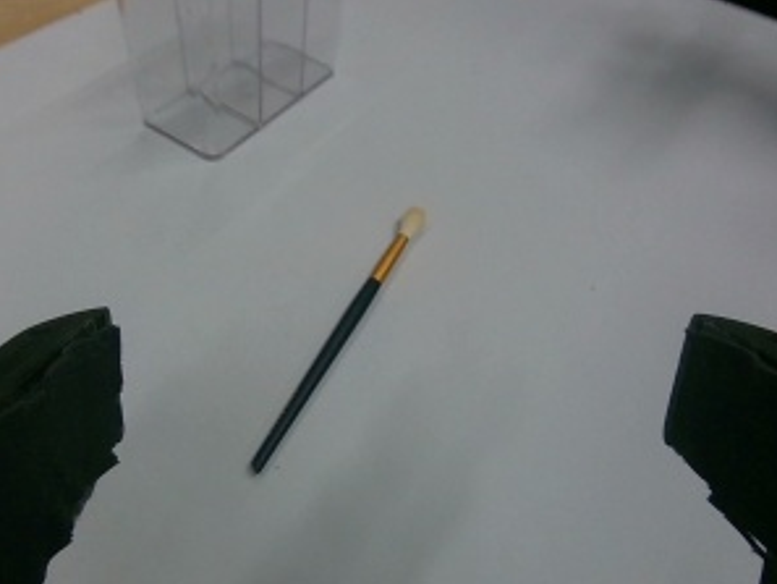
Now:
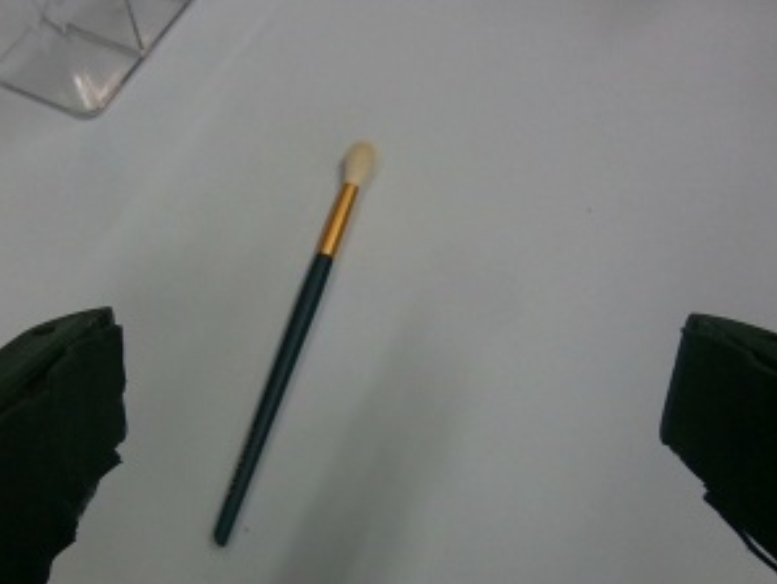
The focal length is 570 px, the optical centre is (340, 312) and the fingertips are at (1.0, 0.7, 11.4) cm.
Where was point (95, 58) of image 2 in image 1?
[226, 122]
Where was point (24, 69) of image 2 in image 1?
[173, 120]
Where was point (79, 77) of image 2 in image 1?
[212, 131]
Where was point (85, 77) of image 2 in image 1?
[216, 132]
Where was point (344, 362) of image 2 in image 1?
[377, 360]
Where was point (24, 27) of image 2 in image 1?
[179, 94]
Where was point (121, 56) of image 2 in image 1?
[245, 123]
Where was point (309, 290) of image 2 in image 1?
[357, 303]
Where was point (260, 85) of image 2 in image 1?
[344, 158]
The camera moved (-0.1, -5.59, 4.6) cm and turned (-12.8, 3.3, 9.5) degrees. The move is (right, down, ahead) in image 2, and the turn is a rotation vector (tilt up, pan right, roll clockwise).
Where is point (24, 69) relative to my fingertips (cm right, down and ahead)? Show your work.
Same point in image 1: (173, 120)
Lens distortion: small
Without the rotation = (173, 120) rotated by (12.8, -3.3, -9.5) degrees = (72, -3)
Disparity in y = -3 - 69 = -72 px
Pixels from centre = -3 - 312 = -315 px
Depth = (focal length * move down - pixels from centre * move ahead) / disparity = (570 * (-5.59) - (-315) * 4.6) / (-72) = (-3186.3 - (-1449)) / (-72) = -1737.3 / (-72) = 24.1 cm
Right of the camera = (x - centre x) * depth / focal length = (24 - 340) * 24.1 / 570 = -13.4 cm
Down from the camera = (y - centre y) * depth / focal length = (69 - 312) * 24.1 / 570 = -10.3 cm
From the fingertips = (right, down, depth) - fingertips = (-13.4, -10.3, 24.1) - (1.0, 0.7, 11.4) = (-14.4, -11.0, 12.7) cm
Between the fingers? no
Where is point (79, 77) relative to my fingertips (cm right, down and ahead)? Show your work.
Same point in image 1: (212, 131)
Lens distortion: small
Without the rotation = (212, 131) rotated by (12.8, -3.3, -9.5) degrees = (119, 4)
Disparity in y = 4 - 77 = -73 px
Pixels from centre = 4 - 312 = -308 px
Depth = (focal length * move down - pixels from centre * move ahead) / disparity = (570 * (-5.59) - (-308) * 4.6) / (-73) = (-3186.3 - (-1416.8)) / (-73) = -1769.5 / (-73) = 24.2 cm
Right of the camera: about -11.2 cm
Down from the camera: about -10.1 cm
From the fingertips = (right, down, depth) - fingertips = (-11.2, -10.1, 24.2) - (1.0, 0.7, 11.4) = (-12.2, -10.8, 12.8) cm
Between the fingers? no
